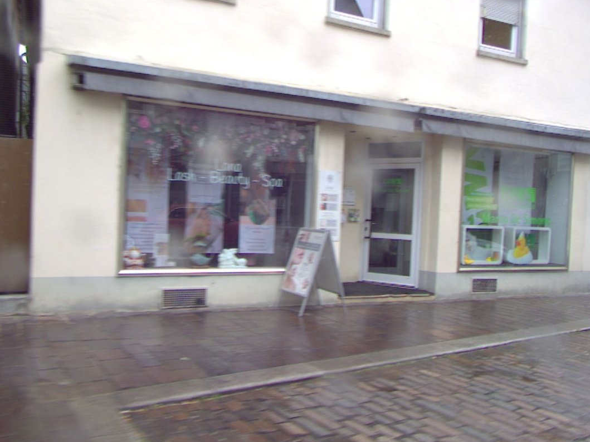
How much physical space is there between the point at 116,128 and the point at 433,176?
5312 millimetres

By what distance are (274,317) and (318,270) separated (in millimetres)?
921

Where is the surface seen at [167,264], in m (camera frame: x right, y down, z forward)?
(-1.69, 0.54, 7.06)

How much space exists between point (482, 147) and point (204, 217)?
5.53 m

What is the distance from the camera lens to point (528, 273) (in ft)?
34.9

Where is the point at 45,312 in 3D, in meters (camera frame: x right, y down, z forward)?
(-2.95, 1.04, 6.20)

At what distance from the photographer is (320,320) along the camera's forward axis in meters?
7.99

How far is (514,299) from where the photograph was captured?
33.9 feet

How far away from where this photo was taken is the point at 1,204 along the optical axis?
6.18 m

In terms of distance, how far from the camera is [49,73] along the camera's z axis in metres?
6.19

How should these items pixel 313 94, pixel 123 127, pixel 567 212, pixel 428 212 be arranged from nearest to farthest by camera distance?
1. pixel 123 127
2. pixel 313 94
3. pixel 428 212
4. pixel 567 212

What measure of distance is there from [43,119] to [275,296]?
12.6ft

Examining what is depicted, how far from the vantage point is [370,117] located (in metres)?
8.33

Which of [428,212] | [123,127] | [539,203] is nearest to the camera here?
[123,127]

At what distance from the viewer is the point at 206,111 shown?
7.87m

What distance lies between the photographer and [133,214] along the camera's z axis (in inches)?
294

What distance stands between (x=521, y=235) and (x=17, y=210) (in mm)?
8987

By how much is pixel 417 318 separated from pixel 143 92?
580 centimetres

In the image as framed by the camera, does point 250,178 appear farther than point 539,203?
No

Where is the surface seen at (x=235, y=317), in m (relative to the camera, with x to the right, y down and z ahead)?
(-0.83, 1.28, 7.55)

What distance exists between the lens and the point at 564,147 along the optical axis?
11083 millimetres

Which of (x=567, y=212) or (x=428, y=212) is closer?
(x=428, y=212)

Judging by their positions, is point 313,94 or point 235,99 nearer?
point 235,99
